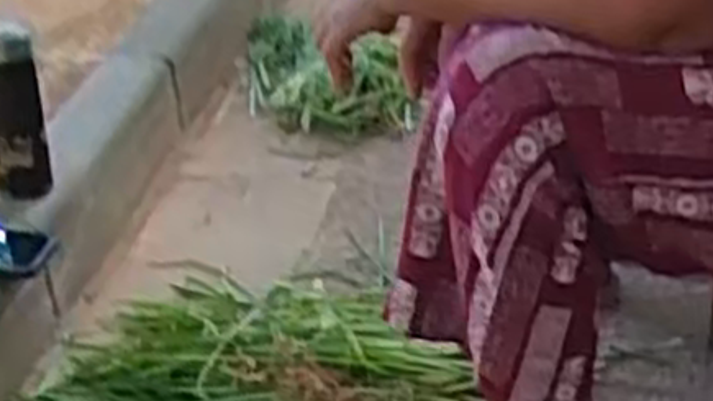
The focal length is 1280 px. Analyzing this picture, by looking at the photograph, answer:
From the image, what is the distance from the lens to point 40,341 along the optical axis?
57.87 inches

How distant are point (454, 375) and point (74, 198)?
0.524 m

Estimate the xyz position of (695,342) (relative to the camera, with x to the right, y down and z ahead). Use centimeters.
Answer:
(38.1, 16.0, 141.4)

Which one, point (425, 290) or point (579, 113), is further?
point (425, 290)

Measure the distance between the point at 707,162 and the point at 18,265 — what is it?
2.605 feet

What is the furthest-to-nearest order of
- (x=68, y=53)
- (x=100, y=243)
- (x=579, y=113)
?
(x=68, y=53)
(x=100, y=243)
(x=579, y=113)

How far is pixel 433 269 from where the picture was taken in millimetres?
1049

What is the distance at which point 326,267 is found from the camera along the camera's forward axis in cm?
163.7

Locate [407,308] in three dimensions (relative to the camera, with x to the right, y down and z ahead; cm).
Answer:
(4.3, 9.0, 107.2)

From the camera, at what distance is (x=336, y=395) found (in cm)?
129.8

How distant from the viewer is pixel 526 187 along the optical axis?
3.134 ft

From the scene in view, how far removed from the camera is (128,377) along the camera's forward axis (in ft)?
4.587

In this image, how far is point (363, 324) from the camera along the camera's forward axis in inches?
52.99

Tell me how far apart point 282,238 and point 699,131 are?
834mm

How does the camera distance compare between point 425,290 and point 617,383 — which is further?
point 617,383

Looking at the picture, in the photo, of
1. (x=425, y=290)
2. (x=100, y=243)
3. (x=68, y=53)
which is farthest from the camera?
(x=68, y=53)

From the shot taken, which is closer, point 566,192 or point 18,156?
point 566,192

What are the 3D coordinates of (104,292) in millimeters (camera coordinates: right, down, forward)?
(-309, 113, 1604)

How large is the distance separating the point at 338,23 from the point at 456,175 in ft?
0.670

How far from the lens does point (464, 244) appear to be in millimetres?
1000

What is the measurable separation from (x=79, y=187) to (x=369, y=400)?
0.509 meters

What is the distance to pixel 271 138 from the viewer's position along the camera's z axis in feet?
6.372

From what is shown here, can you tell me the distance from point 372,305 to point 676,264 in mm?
458
